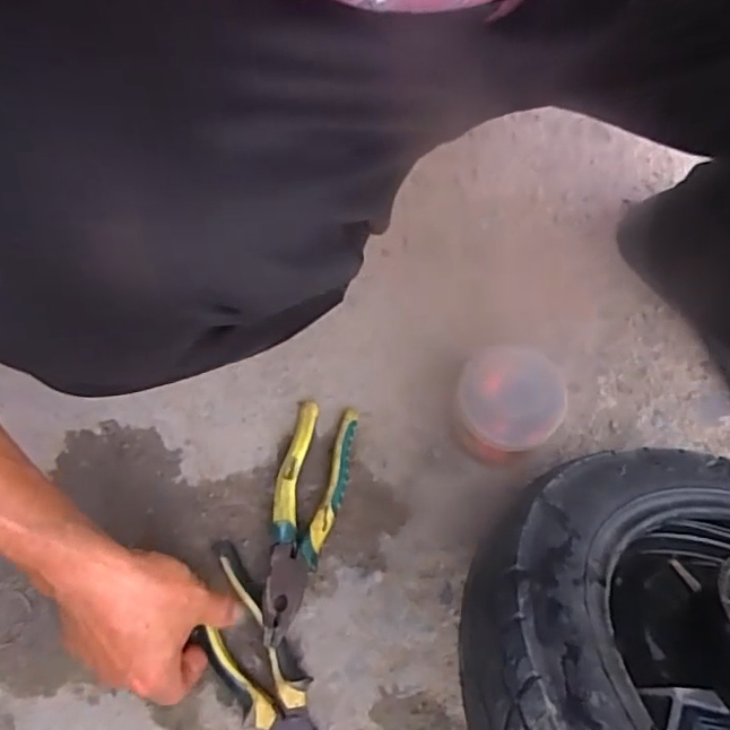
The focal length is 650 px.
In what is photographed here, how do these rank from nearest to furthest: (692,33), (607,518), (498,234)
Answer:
(692,33)
(607,518)
(498,234)

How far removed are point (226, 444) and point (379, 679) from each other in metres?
0.225

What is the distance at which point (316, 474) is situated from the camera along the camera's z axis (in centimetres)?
54.0

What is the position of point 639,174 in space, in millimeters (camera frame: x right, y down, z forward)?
(279, -192, 687)

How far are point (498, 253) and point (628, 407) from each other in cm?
19.1

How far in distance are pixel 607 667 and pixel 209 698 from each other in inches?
11.72

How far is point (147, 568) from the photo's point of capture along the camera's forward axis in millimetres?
383

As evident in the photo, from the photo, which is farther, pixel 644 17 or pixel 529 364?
pixel 529 364

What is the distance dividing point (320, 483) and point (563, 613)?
0.254 meters

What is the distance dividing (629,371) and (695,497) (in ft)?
0.558

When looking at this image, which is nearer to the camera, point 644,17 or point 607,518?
point 644,17

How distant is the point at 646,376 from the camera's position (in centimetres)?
59.1

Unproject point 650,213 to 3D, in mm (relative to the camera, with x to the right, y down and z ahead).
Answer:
(253, -133, 596)

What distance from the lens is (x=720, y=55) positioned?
1.096ft

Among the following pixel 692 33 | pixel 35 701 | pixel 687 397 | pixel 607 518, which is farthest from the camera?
pixel 687 397

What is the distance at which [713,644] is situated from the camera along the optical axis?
0.366m

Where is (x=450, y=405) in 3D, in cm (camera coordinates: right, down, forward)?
(7.4, 3.6, 56.5)

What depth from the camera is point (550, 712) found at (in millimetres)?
281

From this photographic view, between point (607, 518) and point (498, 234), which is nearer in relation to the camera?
point (607, 518)

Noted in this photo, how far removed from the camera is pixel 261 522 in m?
0.517

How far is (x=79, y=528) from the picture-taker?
14.04 inches

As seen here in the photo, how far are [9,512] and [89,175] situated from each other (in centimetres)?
19.1

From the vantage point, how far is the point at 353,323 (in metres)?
0.591
